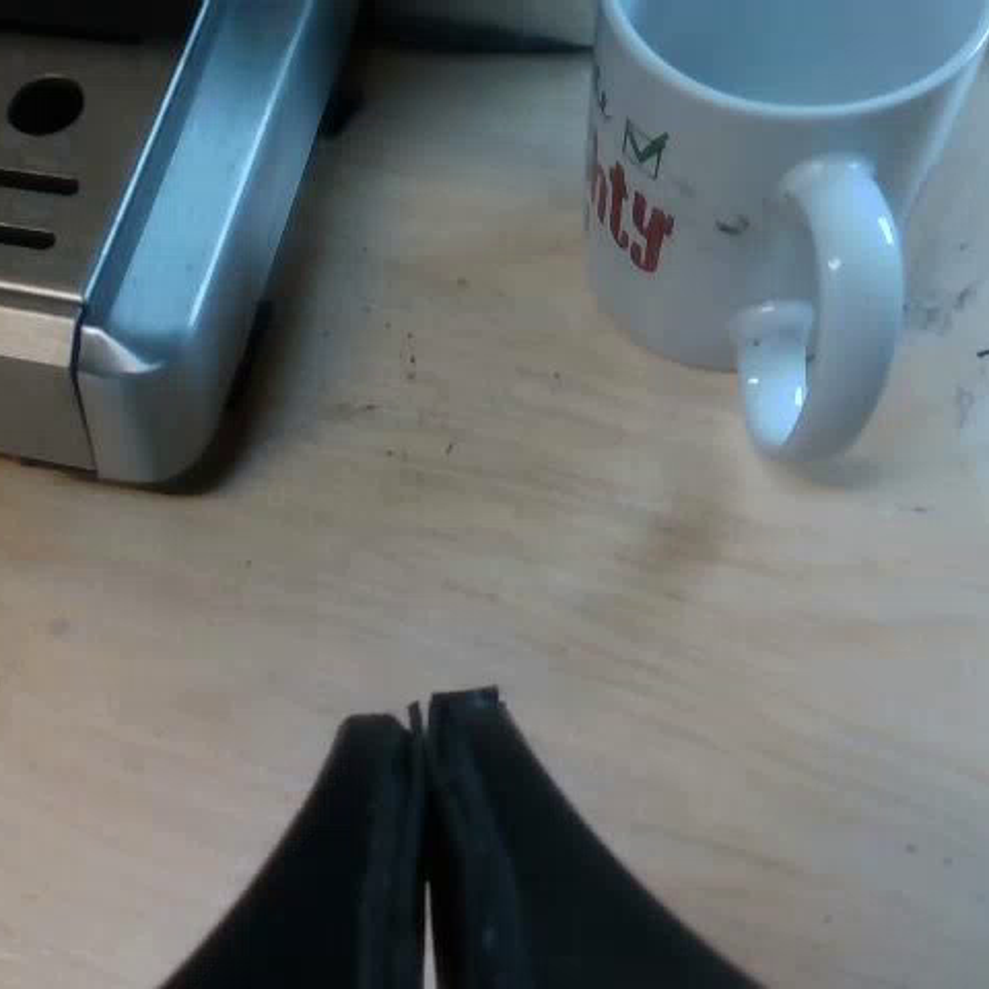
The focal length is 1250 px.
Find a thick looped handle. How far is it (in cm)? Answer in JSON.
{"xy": [816, 361], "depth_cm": 25.5}
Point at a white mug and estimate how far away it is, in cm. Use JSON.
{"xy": [769, 132], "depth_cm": 24.9}
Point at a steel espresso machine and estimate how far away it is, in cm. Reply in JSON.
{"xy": [5, 215], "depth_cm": 30.4}
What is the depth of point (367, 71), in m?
0.388
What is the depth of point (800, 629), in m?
0.302
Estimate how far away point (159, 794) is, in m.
0.297
